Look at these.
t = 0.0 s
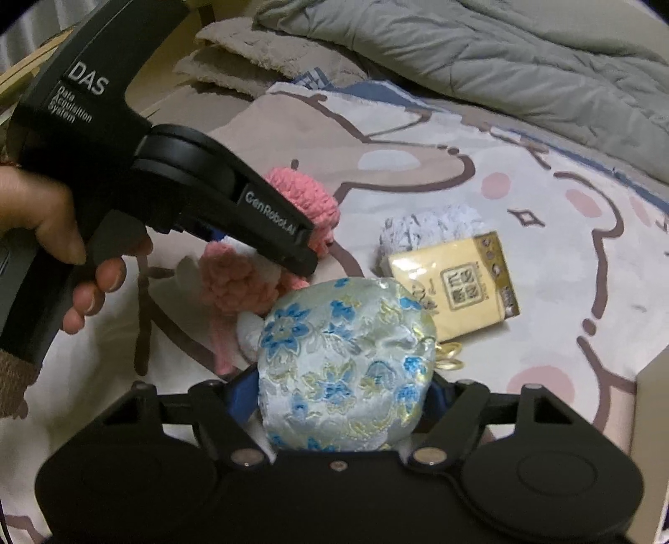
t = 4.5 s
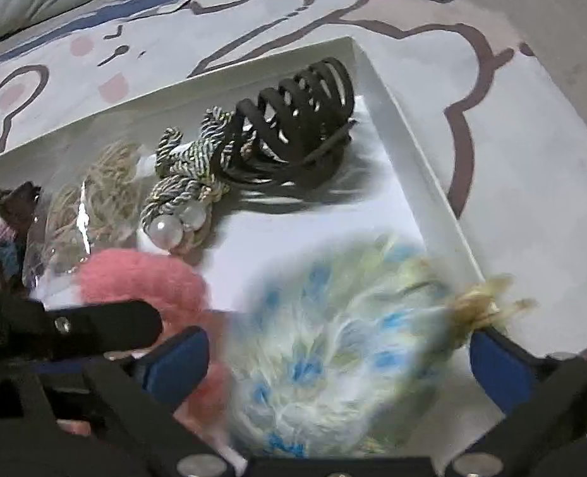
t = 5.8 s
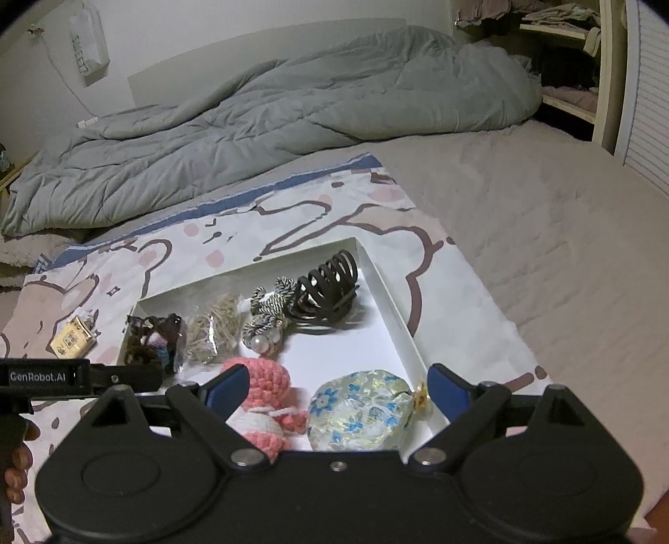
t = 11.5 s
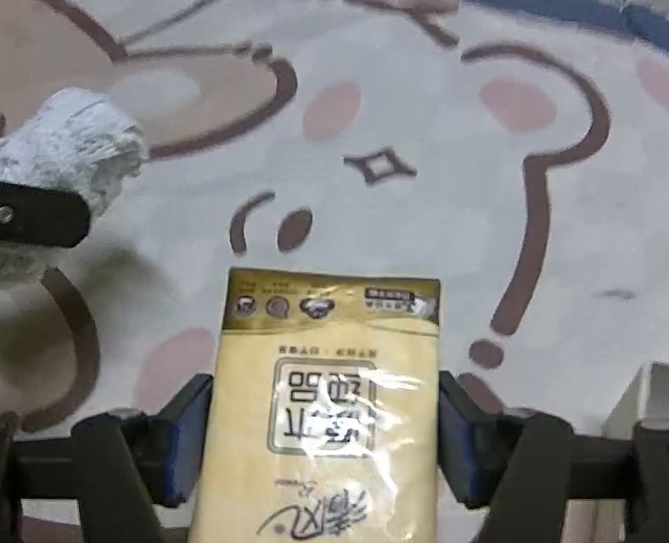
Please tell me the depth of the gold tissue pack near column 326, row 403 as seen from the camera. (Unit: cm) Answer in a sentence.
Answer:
The gold tissue pack near column 326, row 403 is at a depth of 12.0 centimetres.
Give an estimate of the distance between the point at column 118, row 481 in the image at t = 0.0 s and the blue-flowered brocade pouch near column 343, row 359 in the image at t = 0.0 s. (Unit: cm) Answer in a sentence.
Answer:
The actual distance between the point at column 118, row 481 in the image at t = 0.0 s and the blue-flowered brocade pouch near column 343, row 359 in the image at t = 0.0 s is close to 8.1 centimetres.
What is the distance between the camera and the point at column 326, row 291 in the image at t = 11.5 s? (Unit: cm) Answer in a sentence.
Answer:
The point at column 326, row 291 in the image at t = 11.5 s has a depth from the camera of 13.1 centimetres.
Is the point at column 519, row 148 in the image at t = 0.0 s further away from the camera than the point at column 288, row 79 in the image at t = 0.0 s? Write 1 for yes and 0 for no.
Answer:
0
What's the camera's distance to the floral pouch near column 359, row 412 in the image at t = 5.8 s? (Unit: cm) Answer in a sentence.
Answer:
The distance from the camera to the floral pouch near column 359, row 412 in the image at t = 5.8 s comes out to 23.2 centimetres.
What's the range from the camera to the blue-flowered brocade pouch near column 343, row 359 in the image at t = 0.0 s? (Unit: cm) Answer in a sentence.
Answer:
The range from the camera to the blue-flowered brocade pouch near column 343, row 359 in the image at t = 0.0 s is 10.7 centimetres.
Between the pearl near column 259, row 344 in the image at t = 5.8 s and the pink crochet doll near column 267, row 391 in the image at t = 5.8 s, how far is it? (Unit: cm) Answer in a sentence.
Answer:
Measured point to point, the pink crochet doll near column 267, row 391 in the image at t = 5.8 s and the pearl near column 259, row 344 in the image at t = 5.8 s are 6.7 centimetres apart.
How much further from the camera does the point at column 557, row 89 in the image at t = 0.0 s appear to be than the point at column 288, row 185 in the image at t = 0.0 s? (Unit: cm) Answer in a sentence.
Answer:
The additional distance from the camera to the point at column 557, row 89 in the image at t = 0.0 s, beyond the point at column 288, row 185 in the image at t = 0.0 s, is 17.0 centimetres.
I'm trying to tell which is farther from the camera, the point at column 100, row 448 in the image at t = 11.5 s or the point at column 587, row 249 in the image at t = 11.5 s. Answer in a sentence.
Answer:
For the point at column 100, row 448 in the image at t = 11.5 s versus the point at column 587, row 249 in the image at t = 11.5 s, the deeper object is the point at column 587, row 249 in the image at t = 11.5 s.
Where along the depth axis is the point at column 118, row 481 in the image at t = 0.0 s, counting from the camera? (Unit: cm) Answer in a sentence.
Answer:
The z-distance from the camera to the point at column 118, row 481 in the image at t = 0.0 s is 3.9 centimetres.
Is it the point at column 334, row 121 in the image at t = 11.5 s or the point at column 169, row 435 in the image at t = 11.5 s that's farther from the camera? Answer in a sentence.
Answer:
In terms of distance to the camera, between the point at column 334, row 121 in the image at t = 11.5 s and the point at column 169, row 435 in the image at t = 11.5 s the larger belongs to the point at column 334, row 121 in the image at t = 11.5 s.
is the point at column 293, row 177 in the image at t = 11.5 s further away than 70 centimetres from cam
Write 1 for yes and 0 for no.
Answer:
0
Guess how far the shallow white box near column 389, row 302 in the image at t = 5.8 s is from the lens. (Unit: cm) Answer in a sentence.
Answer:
By my estimate, the shallow white box near column 389, row 302 in the image at t = 5.8 s is 30.6 centimetres from the camera.
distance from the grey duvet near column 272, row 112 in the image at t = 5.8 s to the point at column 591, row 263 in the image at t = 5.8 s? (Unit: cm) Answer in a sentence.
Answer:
Measured in 3D, the distance from the grey duvet near column 272, row 112 in the image at t = 5.8 s to the point at column 591, row 263 in the image at t = 5.8 s is 79.8 centimetres.
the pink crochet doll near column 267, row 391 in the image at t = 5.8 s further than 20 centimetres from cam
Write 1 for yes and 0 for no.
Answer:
1
